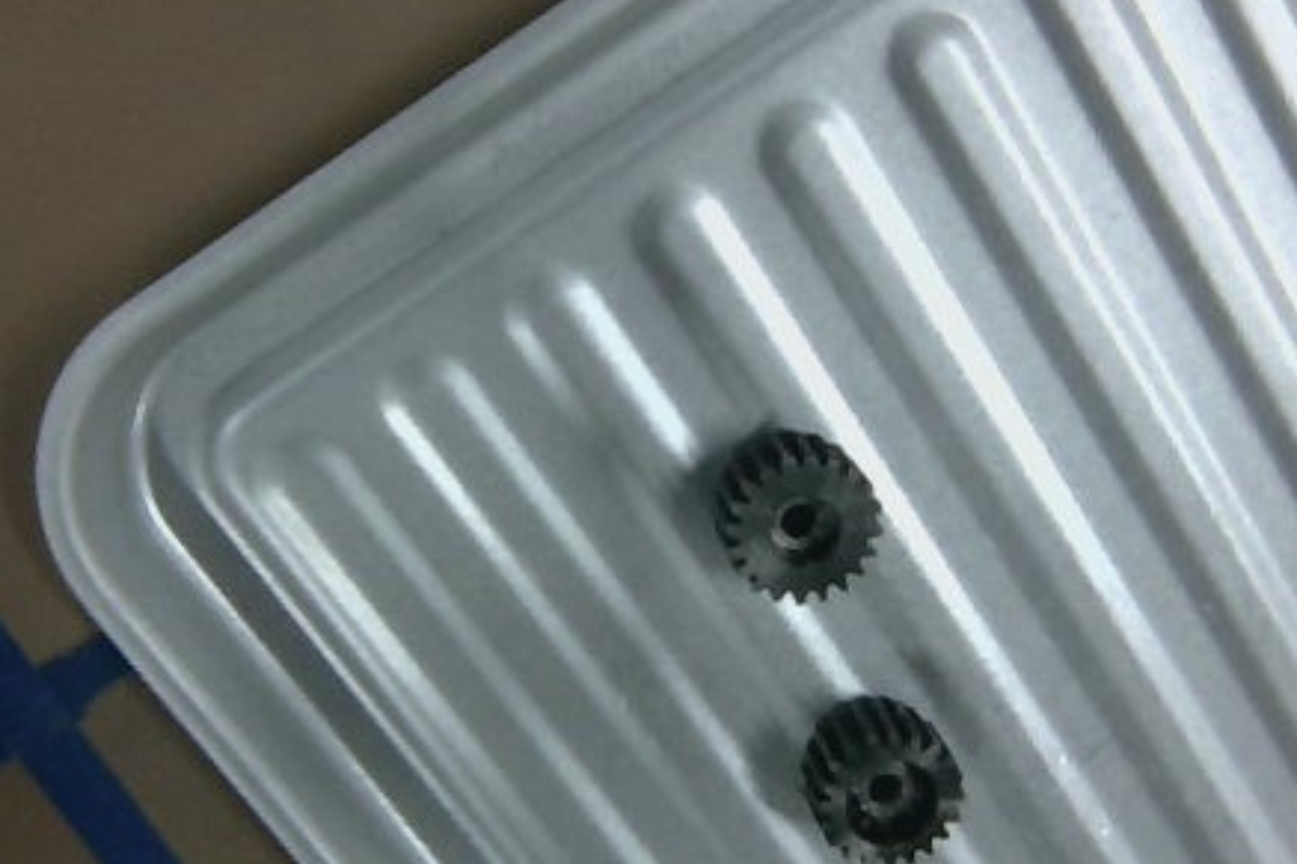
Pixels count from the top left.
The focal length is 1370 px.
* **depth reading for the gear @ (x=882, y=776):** 19.6 cm
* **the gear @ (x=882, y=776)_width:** 2.1 cm
